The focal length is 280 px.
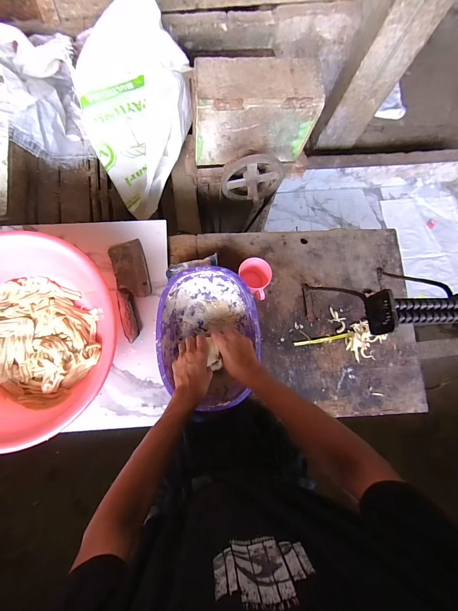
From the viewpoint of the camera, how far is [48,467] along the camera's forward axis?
126.1 cm

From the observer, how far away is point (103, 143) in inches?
40.49

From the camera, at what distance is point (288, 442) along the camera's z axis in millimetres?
535

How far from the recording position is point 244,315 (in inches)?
26.20

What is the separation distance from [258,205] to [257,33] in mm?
810

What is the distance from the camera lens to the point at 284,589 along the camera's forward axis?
21.5 centimetres

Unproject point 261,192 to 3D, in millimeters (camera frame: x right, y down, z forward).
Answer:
(112, -408, 1073)

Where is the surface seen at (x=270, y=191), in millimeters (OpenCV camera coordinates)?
(142, -404, 1063)

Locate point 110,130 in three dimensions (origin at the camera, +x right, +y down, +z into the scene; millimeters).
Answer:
(-432, -624, 1035)

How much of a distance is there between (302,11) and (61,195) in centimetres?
132.1

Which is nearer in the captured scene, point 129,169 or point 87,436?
point 129,169

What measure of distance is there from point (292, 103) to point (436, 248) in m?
1.518

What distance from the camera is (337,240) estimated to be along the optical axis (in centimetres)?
78.1

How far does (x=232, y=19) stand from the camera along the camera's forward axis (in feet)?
4.214

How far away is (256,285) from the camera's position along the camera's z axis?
721mm

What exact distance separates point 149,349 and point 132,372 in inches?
2.47

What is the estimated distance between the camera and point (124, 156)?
1040 mm

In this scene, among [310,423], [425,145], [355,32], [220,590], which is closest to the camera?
[220,590]

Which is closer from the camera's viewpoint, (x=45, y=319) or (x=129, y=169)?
(x=45, y=319)

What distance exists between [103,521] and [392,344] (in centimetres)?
70.7

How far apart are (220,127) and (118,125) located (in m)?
0.435

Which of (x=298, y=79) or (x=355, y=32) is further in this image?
(x=355, y=32)

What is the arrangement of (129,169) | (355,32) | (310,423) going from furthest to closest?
(355,32) > (129,169) > (310,423)
